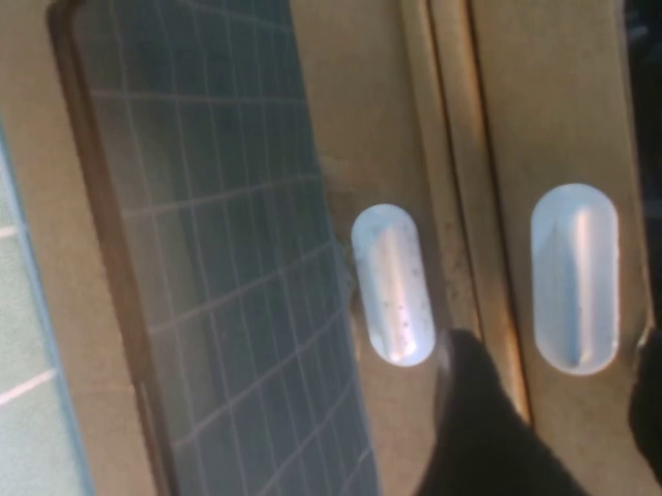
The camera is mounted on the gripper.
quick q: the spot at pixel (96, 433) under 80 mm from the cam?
No.
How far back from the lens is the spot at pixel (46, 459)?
It's about 20.3 cm away.
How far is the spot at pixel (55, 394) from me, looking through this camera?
The depth is 20.8 cm.
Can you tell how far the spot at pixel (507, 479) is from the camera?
6.1 cm from the camera.
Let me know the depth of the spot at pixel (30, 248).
The depth is 20.7 cm.
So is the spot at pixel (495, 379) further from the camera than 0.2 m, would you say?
No.
